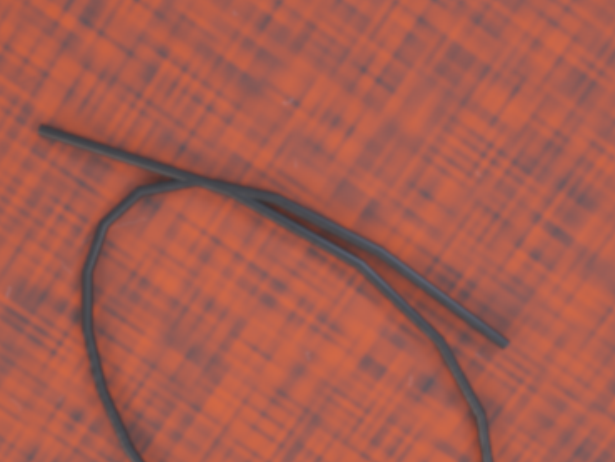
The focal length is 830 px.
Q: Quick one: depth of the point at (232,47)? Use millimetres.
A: That's 280 mm.
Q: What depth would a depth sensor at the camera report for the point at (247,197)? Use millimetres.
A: That's 281 mm.
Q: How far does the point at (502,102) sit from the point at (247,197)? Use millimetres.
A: I get 91 mm.
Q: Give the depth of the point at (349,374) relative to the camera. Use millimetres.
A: About 291 mm from the camera.
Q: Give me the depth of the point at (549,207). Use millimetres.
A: Around 288 mm.
